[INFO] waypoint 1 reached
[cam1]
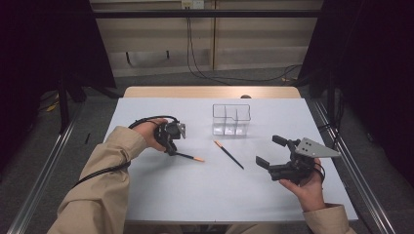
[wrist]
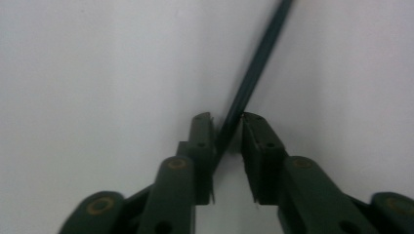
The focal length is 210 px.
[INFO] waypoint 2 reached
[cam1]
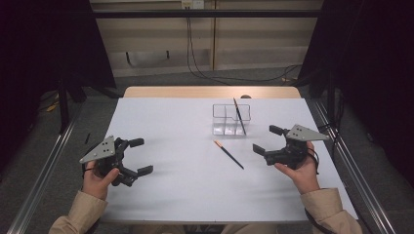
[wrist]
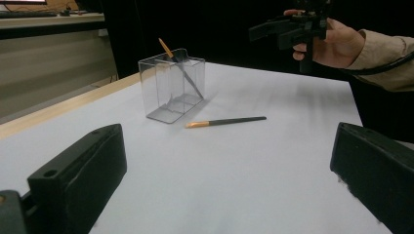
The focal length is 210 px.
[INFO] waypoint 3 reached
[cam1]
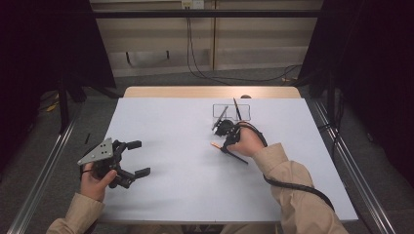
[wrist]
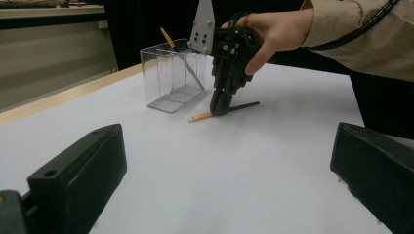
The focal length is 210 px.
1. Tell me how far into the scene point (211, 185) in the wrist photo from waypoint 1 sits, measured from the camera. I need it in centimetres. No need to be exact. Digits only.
7
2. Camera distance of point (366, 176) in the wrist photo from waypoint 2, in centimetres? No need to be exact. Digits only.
8
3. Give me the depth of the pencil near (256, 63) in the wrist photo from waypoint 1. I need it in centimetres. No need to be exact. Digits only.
10
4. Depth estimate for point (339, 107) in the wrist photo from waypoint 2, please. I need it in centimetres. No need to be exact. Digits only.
43
